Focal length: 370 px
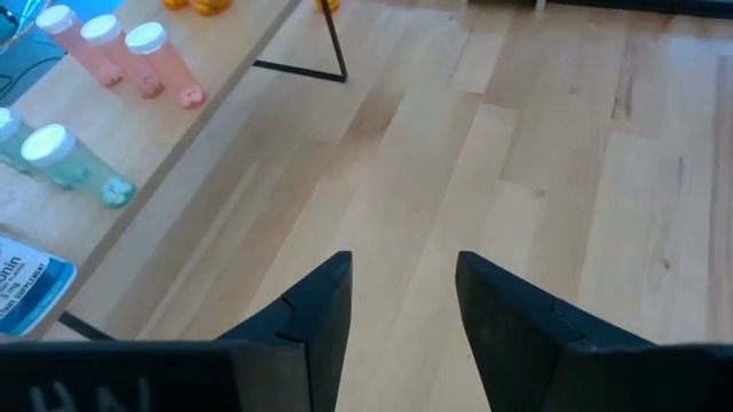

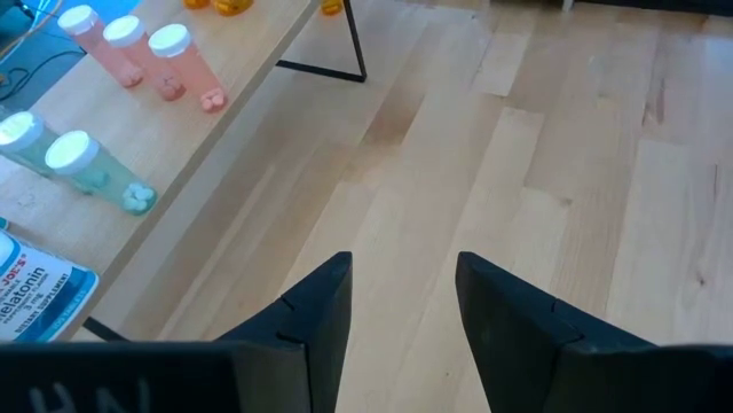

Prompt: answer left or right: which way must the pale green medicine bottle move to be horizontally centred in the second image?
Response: Right

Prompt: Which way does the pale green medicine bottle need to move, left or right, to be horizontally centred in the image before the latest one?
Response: Right

